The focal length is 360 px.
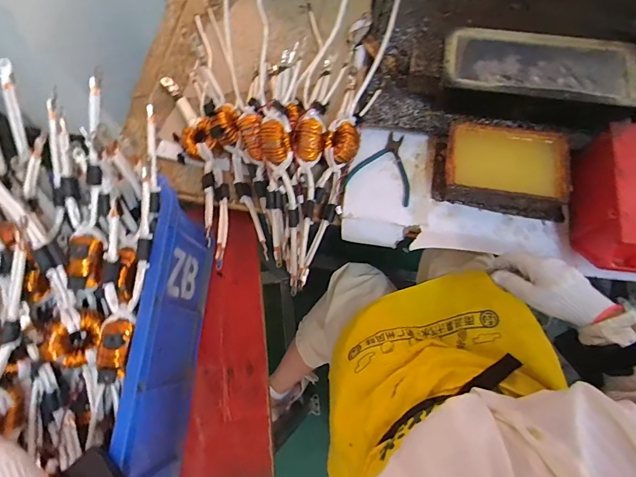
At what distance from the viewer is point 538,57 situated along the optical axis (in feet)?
2.104

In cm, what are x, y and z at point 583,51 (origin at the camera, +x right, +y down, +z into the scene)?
(49.5, -35.0, 63.2)

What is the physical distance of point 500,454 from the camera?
0.803 feet

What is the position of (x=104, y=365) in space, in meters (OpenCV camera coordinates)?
(-0.274, 0.165, 0.499)

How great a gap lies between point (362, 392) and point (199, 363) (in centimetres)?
30.5

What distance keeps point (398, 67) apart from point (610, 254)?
0.502m

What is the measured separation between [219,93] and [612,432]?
0.759 metres

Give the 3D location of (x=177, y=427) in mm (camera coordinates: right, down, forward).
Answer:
(-235, 321, 641)

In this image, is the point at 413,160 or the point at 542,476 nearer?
the point at 542,476

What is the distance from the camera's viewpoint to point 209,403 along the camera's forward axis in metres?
0.662

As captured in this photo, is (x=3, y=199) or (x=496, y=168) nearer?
(x=3, y=199)

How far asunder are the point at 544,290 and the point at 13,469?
65.3cm

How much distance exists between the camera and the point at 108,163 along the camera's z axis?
1.749ft

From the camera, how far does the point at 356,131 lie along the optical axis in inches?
27.25

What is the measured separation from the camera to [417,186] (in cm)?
66.1

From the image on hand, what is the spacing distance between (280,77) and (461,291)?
495mm

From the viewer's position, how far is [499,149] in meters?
0.622

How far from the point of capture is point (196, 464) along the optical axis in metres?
0.642

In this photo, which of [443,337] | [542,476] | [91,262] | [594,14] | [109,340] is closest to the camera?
[542,476]

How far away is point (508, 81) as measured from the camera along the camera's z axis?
628mm

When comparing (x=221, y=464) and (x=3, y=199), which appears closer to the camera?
(x=3, y=199)

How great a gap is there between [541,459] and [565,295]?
0.842ft

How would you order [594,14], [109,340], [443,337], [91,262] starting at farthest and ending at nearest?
[594,14]
[443,337]
[91,262]
[109,340]
